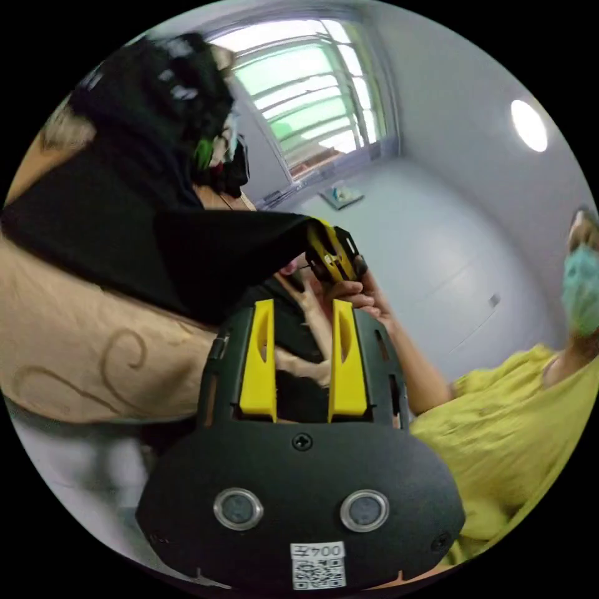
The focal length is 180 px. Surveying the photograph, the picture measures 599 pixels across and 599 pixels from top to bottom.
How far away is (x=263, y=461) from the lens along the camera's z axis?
0.04 m

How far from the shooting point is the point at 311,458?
41 mm

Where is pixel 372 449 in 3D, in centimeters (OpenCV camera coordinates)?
(2.3, 4.6, 4.2)

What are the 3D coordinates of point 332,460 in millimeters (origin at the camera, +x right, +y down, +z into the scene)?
(9, 47, 41)

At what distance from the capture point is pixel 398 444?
0.139ft

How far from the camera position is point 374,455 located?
41 millimetres

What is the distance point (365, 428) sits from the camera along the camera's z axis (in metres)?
0.05

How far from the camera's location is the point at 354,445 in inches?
1.72

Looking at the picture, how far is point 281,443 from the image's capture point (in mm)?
45

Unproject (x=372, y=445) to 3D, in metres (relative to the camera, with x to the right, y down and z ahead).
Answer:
(0.023, 0.045, 0.043)

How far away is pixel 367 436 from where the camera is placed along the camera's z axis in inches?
1.80

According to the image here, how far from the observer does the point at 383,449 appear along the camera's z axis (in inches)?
1.64
